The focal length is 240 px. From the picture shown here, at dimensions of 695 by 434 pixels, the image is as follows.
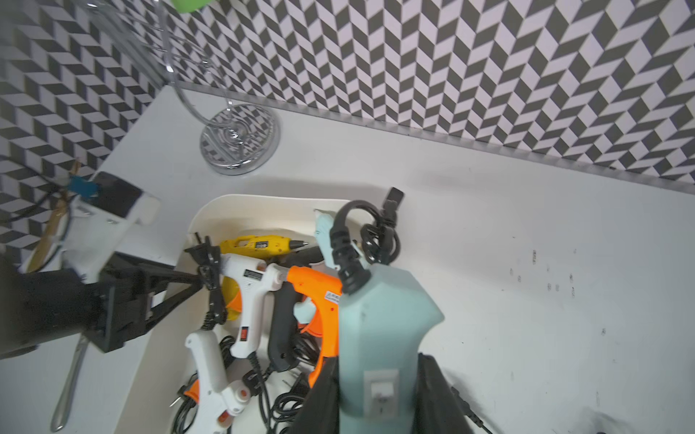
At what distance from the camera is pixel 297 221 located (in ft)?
1.217

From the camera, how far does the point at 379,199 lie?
1.369ft

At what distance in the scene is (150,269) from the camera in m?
0.246

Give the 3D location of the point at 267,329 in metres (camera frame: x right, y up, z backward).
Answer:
(-0.110, -0.128, -0.310)

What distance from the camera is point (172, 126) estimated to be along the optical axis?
0.510 metres

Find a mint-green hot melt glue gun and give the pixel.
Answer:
(379, 319)

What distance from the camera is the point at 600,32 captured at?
10.77 inches

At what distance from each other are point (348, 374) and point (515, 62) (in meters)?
0.412

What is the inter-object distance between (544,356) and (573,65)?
35.0 centimetres

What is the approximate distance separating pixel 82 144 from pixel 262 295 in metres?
0.546

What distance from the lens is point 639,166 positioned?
0.374m

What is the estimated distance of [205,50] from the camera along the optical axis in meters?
0.474

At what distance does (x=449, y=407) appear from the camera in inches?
2.52

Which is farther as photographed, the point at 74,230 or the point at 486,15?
the point at 486,15

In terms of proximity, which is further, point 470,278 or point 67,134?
point 67,134

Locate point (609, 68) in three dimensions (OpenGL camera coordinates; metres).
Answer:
(0.312, 0.176, -0.297)

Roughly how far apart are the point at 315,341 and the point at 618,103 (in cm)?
48.7

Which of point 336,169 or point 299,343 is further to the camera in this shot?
point 336,169
